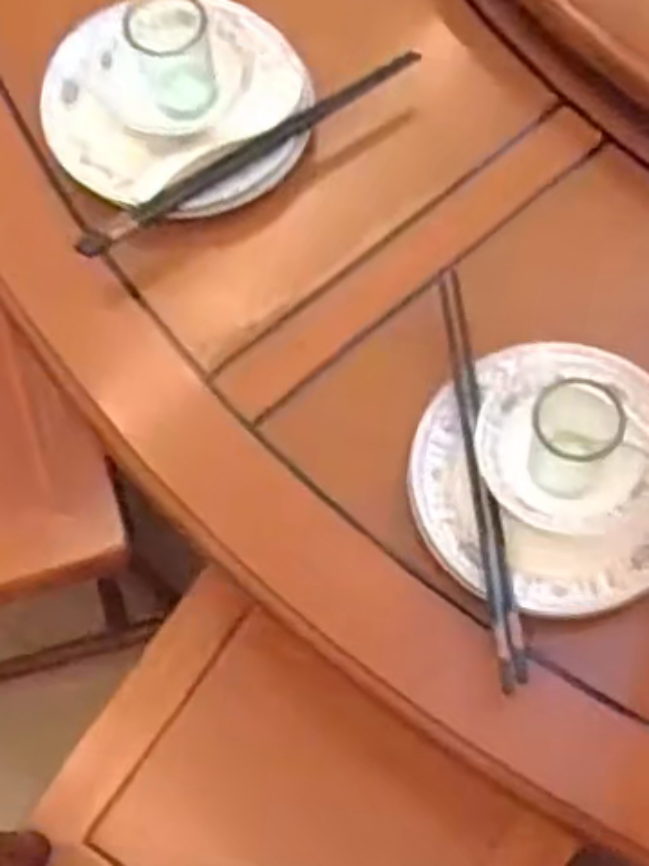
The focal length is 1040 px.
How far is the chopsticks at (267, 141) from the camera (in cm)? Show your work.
Edge pixels: (78, 253), (420, 53)
True span ≈ 26.1 cm
Span in the image = √((420 − 78)² + (253 − 53)²) = 396 px
Distance from the camera = focal length × true span ÷ span in the image = 1040 × 26.1 ÷ 396 = 68.5 cm
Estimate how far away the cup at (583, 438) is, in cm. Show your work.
Edge pixels: (577, 376), (577, 499)
True span ≈ 7.3 cm
Span in the image = 499 − 376 = 123 px
Distance from the camera = focal length × true span ÷ span in the image = 1040 × 7.3 ÷ 123 = 61.7 cm
